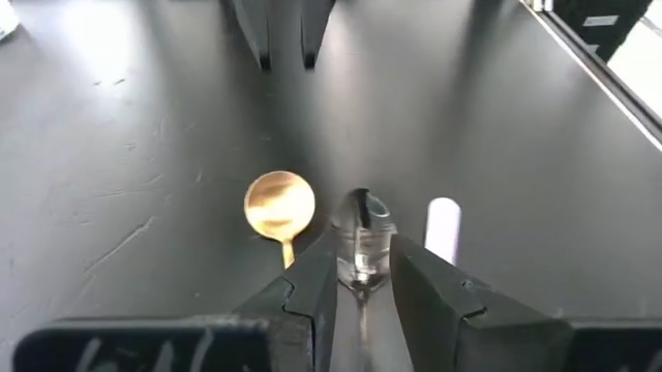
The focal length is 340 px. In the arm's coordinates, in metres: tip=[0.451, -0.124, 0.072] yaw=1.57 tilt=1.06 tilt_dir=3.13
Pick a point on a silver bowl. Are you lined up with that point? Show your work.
Silver bowl: at (361, 219)
Where the gripper would land if lowered vertically: (354, 319)
Gap right in the image ≈ 0.003 m
Gap up in the image ≈ 0.038 m
Image right, in the arm's axes = (cos(yaw), sin(yaw)) = (cos(1.57), sin(1.57)) = (0.001, 1.000)
Image up, in the arm's axes = (-sin(yaw), cos(yaw)) = (-1.000, 0.001)
Move = gap right · image right + gap up · image up = 0.003 · (0.001, 1.000) + 0.038 · (-1.000, 0.001) = (-0.038, 0.003) m
Goal = tip + move = (0.451, -0.124) + (-0.038, 0.003) = (0.413, -0.121) m
Length of the move = √((-0.038)² + 0.003²) = 0.038 m
Lined up (within 0.02 m)? 0.038 ≥ 0.02, so no
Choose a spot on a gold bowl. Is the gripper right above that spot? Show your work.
Gold bowl: at (279, 203)
Where the gripper would land if lowered vertically: (354, 319)
Gap right in the image ≈ -0.041 m
Gap up in the image ≈ 0.063 m
Image right, in the arm's axes = (cos(yaw), sin(yaw)) = (cos(1.57), sin(1.57)) = (0.001, 1.000)
Image up, in the arm's axes = (-sin(yaw), cos(yaw)) = (-1.000, 0.001)
Move = gap right · image right + gap up · image up = -0.041 · (0.001, 1.000) + 0.063 · (-1.000, 0.001) = (-0.063, -0.041) m
Goal = tip + move = (0.451, -0.124) + (-0.063, -0.041) = (0.388, -0.165) m
Length of the move = √((-0.063)² + (-0.041)²) = 0.075 m
Lined up (within 0.02 m)? 0.075 ≥ 0.02, so no
